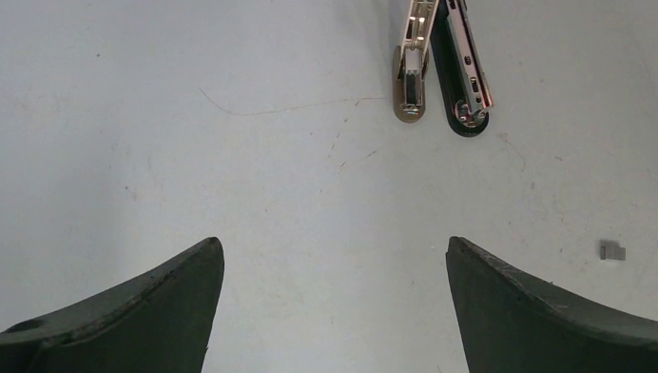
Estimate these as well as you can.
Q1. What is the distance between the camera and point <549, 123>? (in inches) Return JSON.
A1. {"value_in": 14.8}

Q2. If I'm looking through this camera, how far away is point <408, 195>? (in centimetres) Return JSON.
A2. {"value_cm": 35.7}

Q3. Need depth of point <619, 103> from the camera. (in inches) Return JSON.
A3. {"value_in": 15.1}

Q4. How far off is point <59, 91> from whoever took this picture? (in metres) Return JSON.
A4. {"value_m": 0.353}

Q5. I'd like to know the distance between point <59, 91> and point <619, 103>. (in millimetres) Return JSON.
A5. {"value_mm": 510}

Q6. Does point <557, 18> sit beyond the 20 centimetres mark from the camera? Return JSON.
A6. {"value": true}

